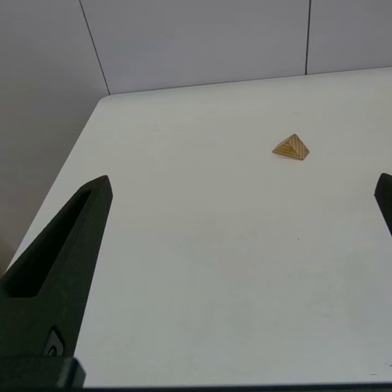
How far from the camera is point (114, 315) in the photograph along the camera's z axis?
0.34 metres

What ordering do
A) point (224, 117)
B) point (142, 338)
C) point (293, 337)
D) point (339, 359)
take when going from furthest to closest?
point (224, 117)
point (142, 338)
point (293, 337)
point (339, 359)

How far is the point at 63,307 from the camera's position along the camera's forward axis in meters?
0.08

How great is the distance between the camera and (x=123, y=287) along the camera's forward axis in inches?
14.11

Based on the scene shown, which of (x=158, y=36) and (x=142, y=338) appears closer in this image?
(x=142, y=338)

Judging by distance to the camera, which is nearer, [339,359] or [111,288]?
[339,359]

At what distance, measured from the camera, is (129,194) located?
0.47 metres

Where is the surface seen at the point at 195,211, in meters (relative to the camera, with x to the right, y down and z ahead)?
(0.000, 0.019, 0.429)

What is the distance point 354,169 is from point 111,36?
49.4cm

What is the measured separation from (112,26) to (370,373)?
657 millimetres

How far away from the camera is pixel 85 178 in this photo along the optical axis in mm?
512

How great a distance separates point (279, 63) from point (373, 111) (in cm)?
21.5

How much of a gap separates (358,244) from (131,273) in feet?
0.78

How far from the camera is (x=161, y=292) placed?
0.35 meters

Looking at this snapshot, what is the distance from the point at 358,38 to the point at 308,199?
412 mm

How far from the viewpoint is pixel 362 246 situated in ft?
1.16

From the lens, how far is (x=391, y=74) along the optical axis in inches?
25.54

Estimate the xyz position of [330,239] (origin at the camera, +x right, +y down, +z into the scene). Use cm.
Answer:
(14.4, 4.6, 36.6)

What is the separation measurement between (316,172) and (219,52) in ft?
1.13

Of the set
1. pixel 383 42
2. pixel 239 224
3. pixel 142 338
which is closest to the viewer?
pixel 142 338

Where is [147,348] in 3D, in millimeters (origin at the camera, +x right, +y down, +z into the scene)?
(-42, 132, 305)

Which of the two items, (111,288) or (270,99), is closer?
(111,288)

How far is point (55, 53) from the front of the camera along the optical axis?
68.9 centimetres
